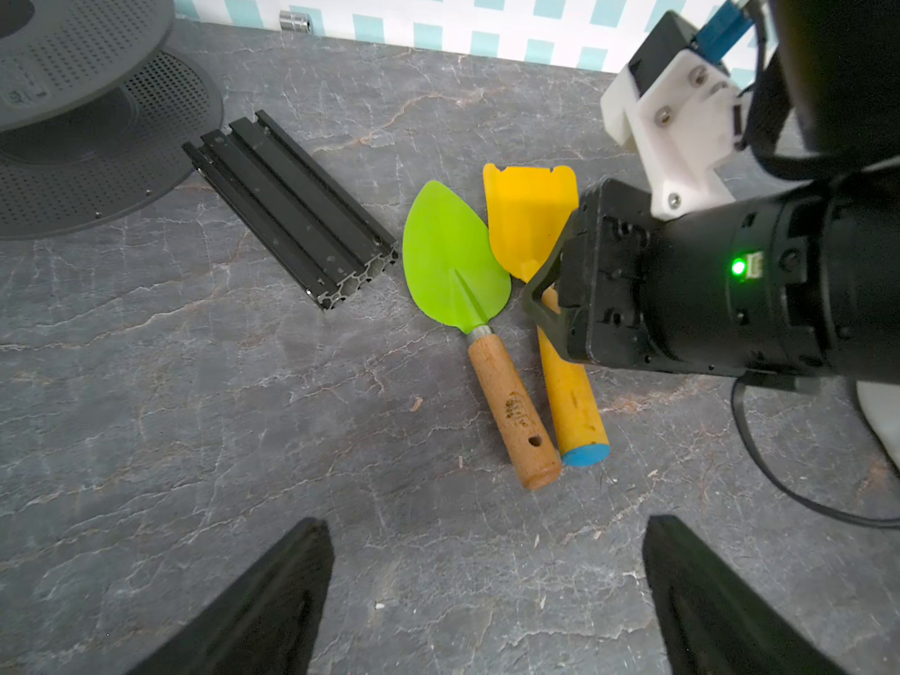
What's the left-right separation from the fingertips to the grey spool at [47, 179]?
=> Around 282 millimetres left.
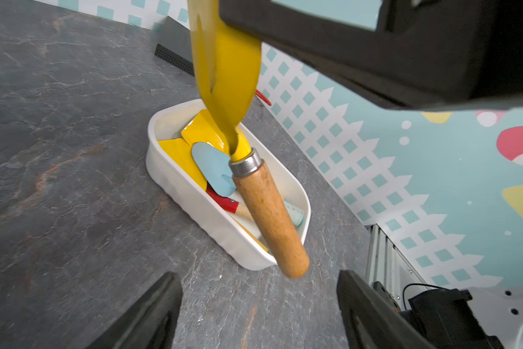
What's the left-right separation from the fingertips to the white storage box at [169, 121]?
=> Around 116 millimetres left.
